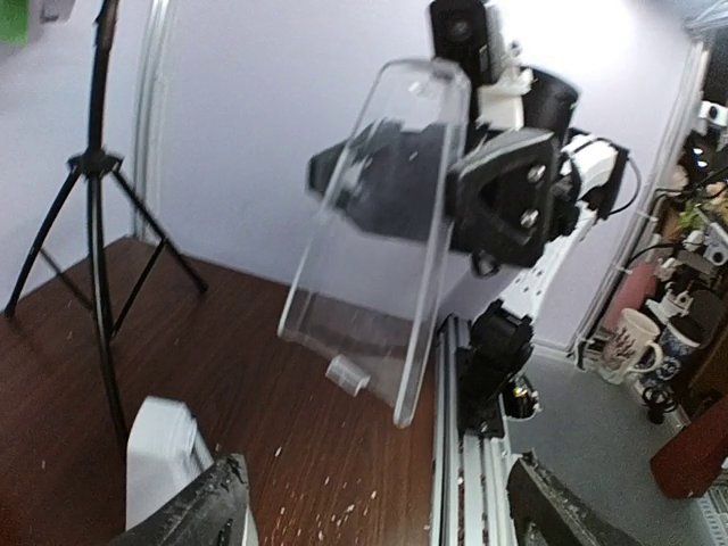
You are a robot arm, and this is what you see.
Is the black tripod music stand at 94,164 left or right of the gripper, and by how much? Left: 0.307 metres.
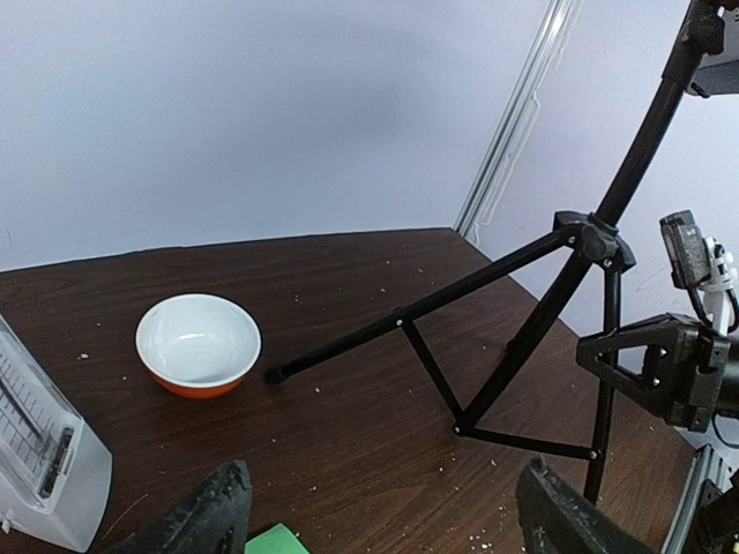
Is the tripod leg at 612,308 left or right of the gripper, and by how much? Right: 0.166 metres.
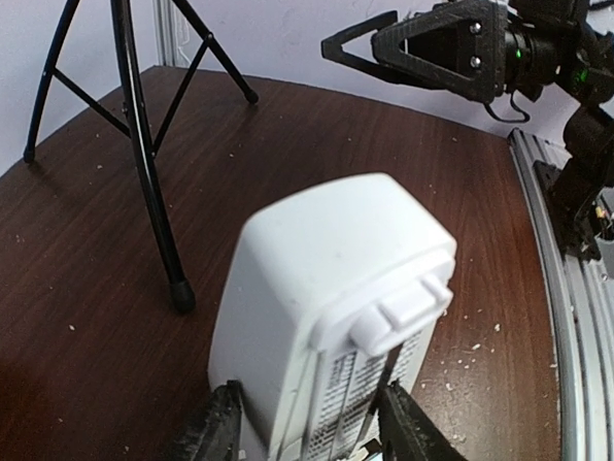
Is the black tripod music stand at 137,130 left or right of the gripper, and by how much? Left: 0.126 metres.
